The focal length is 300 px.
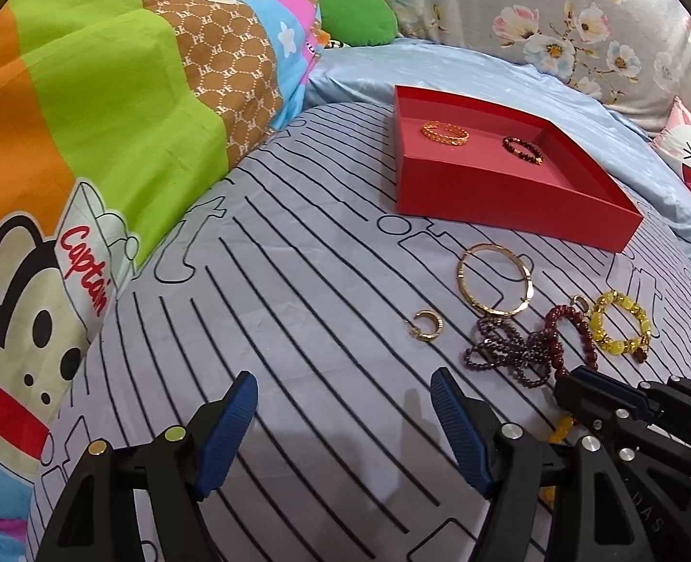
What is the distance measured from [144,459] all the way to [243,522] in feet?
0.215

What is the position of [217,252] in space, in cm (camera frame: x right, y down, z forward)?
(-8.8, -2.0, 19.0)

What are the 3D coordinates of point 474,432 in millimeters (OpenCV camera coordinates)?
(38, 44, 73)

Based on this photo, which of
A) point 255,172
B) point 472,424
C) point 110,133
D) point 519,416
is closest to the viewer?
point 472,424

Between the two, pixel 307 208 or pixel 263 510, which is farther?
pixel 307 208

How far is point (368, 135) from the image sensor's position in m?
0.317

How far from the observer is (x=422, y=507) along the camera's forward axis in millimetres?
99

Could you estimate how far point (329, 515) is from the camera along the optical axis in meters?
0.098

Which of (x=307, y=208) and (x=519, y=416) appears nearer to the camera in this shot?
(x=519, y=416)

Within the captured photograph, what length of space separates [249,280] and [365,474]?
0.127m

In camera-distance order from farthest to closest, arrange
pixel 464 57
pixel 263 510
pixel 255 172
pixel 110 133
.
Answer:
pixel 464 57, pixel 255 172, pixel 110 133, pixel 263 510

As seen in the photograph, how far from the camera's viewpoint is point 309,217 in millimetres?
214

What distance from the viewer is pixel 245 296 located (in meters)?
0.169

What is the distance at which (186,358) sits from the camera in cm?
14.2

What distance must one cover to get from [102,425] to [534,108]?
69.7 centimetres

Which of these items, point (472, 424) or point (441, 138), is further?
point (441, 138)

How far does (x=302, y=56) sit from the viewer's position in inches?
15.44

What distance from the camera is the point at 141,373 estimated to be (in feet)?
0.438

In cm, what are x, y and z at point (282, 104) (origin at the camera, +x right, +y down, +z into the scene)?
(-8.5, -24.1, 34.7)

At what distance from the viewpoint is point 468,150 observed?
0.996 ft

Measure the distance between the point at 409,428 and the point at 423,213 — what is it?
5.94 inches

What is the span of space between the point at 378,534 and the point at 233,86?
1.243 feet

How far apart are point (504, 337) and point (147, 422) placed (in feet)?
0.665
